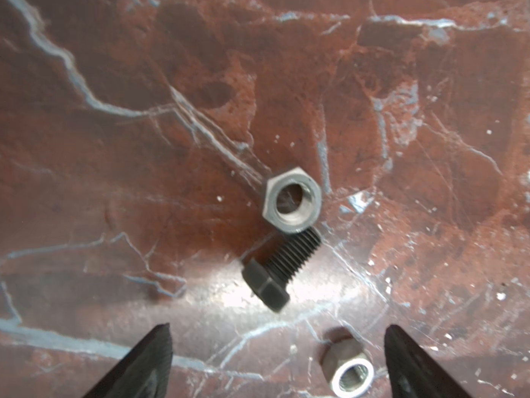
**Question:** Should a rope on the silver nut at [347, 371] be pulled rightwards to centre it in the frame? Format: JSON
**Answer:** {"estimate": "no"}

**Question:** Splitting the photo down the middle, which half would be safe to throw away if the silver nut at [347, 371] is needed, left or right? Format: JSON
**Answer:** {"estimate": "left"}

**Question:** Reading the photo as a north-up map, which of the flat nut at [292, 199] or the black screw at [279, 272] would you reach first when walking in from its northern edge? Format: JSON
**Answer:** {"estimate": "the flat nut"}

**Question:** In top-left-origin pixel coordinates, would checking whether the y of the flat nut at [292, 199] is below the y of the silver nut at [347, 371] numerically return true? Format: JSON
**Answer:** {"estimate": "yes"}

